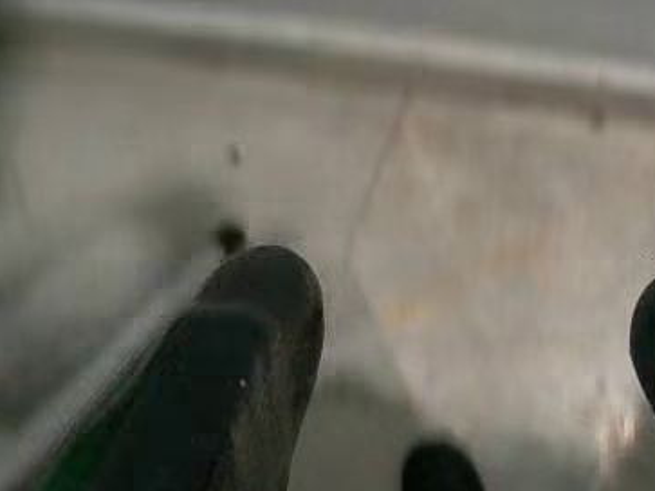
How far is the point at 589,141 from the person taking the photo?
65.6 centimetres

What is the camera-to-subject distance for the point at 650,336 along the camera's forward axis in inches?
3.66

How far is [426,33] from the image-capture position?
0.596 metres

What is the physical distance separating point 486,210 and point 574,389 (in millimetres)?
178

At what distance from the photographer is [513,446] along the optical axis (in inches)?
24.76

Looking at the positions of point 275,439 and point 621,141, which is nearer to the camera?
point 275,439

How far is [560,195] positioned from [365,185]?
0.592 feet

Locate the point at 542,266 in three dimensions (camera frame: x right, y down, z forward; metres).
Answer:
(0.193, 0.019, 0.650)

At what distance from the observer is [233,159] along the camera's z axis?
730 millimetres

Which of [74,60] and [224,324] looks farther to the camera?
[74,60]

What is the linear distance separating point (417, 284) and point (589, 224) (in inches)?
6.51

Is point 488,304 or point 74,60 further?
point 74,60

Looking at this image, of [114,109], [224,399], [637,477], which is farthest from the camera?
[114,109]

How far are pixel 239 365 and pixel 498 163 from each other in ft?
2.058

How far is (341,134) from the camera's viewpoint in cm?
70.1

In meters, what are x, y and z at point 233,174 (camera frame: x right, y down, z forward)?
(-0.089, -0.069, 0.727)

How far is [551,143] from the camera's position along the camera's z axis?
662 millimetres

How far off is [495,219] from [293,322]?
60.1 cm

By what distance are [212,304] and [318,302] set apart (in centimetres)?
2.1

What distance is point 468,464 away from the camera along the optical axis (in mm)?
626

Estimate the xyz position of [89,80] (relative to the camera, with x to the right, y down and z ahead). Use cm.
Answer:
(-25.6, -18.0, 83.8)

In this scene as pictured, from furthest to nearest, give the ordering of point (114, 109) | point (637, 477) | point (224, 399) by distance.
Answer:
point (114, 109) → point (637, 477) → point (224, 399)

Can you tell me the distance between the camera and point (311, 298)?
9.4 centimetres
